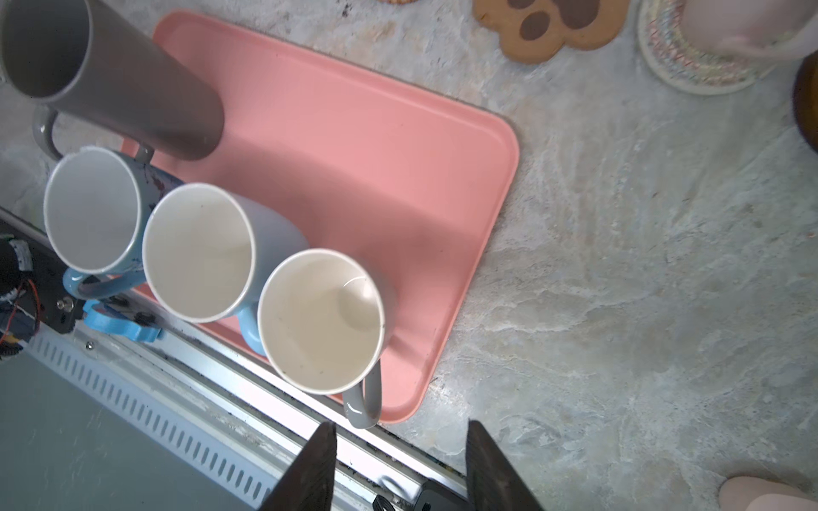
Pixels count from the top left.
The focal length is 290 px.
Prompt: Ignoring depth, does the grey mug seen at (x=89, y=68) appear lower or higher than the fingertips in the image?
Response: higher

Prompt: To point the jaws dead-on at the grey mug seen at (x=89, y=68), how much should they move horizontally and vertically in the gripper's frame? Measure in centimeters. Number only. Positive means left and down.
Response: 20.4, -11.6

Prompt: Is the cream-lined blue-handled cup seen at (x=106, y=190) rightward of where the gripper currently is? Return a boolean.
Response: false

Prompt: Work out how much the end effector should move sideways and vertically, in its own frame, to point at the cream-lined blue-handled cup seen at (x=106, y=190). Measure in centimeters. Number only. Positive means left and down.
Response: 22.5, -4.2

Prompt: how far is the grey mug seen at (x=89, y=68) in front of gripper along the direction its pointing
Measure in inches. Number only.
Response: 6.3

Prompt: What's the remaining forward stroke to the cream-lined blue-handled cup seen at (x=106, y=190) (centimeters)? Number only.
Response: 15.9

